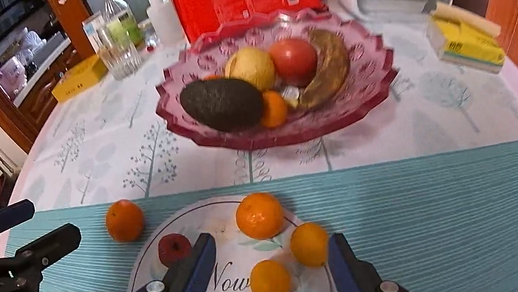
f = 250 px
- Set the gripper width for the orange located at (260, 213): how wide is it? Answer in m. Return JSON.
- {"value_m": 0.039}
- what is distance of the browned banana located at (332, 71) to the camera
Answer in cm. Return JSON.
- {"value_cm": 25.7}
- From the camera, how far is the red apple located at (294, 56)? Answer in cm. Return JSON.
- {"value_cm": 27.0}
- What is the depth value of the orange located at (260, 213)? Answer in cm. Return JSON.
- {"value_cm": 19.6}
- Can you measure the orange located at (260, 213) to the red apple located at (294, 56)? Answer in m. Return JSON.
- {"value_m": 0.188}
